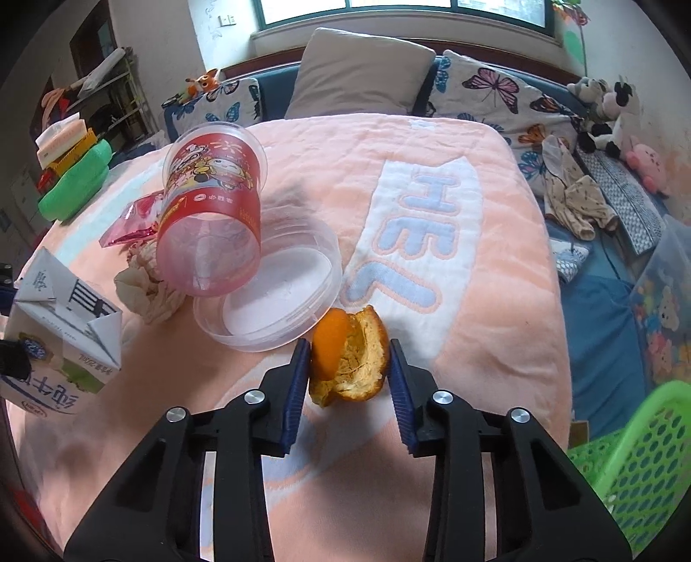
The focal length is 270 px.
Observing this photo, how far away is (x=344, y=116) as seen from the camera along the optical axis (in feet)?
1.16

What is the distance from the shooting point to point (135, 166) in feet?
1.48

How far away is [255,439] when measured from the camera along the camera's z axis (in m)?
0.06

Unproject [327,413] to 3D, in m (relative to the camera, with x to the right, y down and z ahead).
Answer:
(-0.010, 0.064, 0.115)

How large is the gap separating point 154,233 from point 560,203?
917 mm

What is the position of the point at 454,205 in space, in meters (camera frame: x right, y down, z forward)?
(0.087, -0.059, 0.197)

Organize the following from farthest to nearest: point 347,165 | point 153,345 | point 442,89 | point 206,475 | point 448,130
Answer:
point 442,89
point 448,130
point 347,165
point 153,345
point 206,475

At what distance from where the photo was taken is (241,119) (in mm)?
987

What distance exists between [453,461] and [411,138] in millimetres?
317

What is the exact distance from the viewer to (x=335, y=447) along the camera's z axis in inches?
4.12

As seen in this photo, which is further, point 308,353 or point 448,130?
point 448,130

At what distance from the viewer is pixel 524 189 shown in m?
0.20

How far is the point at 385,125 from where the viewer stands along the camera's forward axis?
1.023 ft

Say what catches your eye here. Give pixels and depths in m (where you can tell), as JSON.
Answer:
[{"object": "red cup", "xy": [211, 217], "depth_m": 0.103}, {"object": "clear lid", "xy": [266, 295]}, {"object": "green basket", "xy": [638, 458]}, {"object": "orange peel", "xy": [348, 359], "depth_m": 0.109}, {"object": "pink blanket", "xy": [497, 303], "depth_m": 0.138}]

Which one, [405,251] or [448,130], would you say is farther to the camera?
[448,130]

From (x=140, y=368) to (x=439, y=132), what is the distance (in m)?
0.39

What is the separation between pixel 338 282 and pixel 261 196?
0.13 meters

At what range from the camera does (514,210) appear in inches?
7.28
